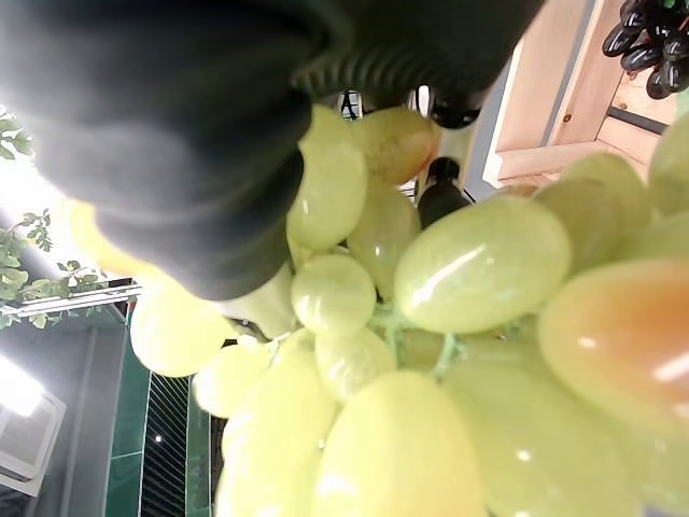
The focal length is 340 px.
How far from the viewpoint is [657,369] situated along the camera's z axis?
0.183ft

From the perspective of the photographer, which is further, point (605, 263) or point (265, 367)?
point (265, 367)

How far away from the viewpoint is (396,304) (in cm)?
8.5

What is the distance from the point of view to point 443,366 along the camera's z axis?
0.257ft

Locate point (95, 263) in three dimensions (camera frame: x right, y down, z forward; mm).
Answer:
(-58, -3, 86)

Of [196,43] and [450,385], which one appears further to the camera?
[450,385]

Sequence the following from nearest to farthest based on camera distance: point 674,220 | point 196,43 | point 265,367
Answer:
point 196,43 → point 674,220 → point 265,367

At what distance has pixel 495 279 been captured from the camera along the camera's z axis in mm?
68

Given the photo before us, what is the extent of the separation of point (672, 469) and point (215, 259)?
0.097 m

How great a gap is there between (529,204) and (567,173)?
26mm

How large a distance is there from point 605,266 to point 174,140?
81 mm

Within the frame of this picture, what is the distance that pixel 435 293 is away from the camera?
0.241 ft

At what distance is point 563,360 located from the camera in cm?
6.6

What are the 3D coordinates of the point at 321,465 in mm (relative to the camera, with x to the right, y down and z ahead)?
(-2, 44, 78)

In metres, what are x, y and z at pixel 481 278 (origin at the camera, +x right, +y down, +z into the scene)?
(0.031, 0.001, 0.069)

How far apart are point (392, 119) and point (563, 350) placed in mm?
72

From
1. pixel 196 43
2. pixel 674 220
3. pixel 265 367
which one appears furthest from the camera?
pixel 265 367

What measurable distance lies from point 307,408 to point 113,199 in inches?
2.49

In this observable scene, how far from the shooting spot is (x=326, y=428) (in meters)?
0.086

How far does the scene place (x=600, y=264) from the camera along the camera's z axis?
72 mm

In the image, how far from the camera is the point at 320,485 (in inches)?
2.94

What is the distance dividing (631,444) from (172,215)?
9.5 cm
